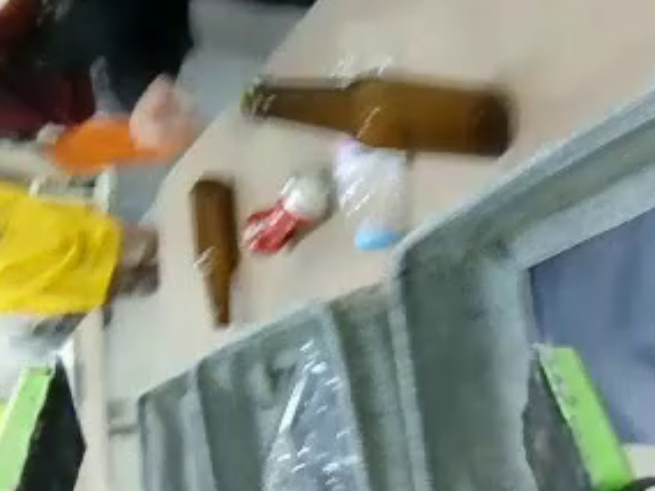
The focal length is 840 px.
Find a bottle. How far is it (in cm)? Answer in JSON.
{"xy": [418, 116], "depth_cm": 54.6}
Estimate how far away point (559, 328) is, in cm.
51.3
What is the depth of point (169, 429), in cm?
113.5
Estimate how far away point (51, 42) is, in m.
2.211
